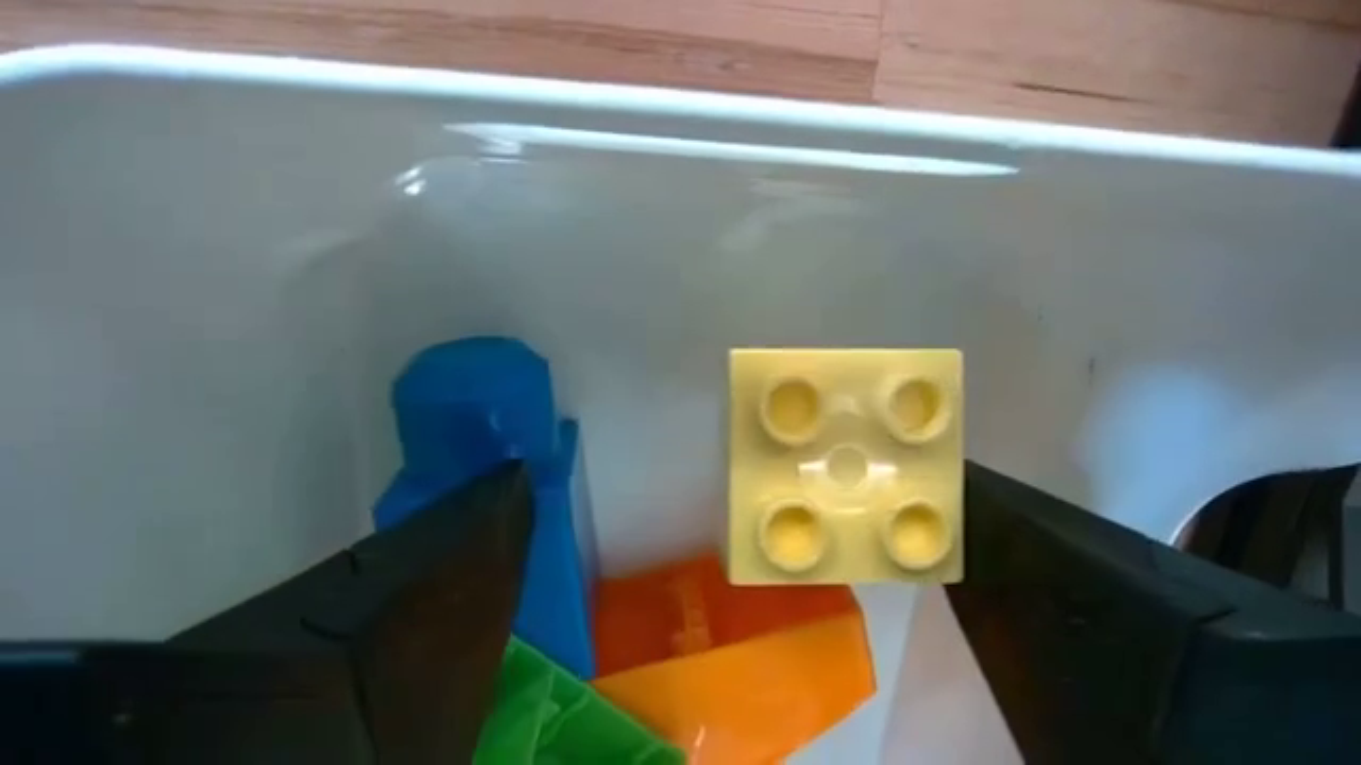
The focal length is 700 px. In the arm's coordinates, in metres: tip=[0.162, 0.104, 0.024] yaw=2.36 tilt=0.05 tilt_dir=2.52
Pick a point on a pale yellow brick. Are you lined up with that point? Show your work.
Pale yellow brick: at (845, 468)
Spot straight below the gripper: (722, 412)
Error right in the picture: about 0.008 m
Error up in the picture: about 0.016 m (measured parallel to the ground, though from here the point appears below the landing spot)
Picture right, in the arm's axes = (cos(yaw), sin(yaw)) = (cos(2.36), sin(2.36)) = (-0.710, 0.704)
Picture up, in the arm's axes = (-sin(yaw), cos(yaw)) = (-0.704, -0.710)
Move = error right * picture right + error up * picture up = 0.008 * (-0.710, 0.704) + 0.016 * (-0.704, -0.710) = (-0.017, -0.006) m
New position = tip + move = (0.162, 0.104) + (-0.017, -0.006) = (0.145, 0.098) m
Distance to move = sqrt((-0.017)^2 + (-0.006)^2) = 0.018 m
Lined up (within 0.02 m)? 0.018 < 0.02, so yes
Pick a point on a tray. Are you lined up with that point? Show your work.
Tray: at (636, 213)
Spot straight below the gripper: (722, 412)
Error right in the picture: about -0.017 m
Error up in the picture: about 0.040 m
Picture right, in the arm's axes = (cos(yaw), sin(yaw)) = (cos(2.36), sin(2.36)) = (-0.710, 0.704)
Picture up, in the arm's axes = (-sin(yaw), cos(yaw)) = (-0.704, -0.710)
Move = error right * picture right + error up * picture up = -0.017 * (-0.710, 0.704) + 0.040 * (-0.704, -0.710) = (-0.016, -0.040) m
New position = tip + move = (0.162, 0.104) + (-0.016, -0.040) = (0.146, 0.064) m
Distance to move = sqrt((-0.016)^2 + (-0.040)^2) = 0.043 m
Lined up (within 0.02 m)? 0.043 >= 0.02, so no
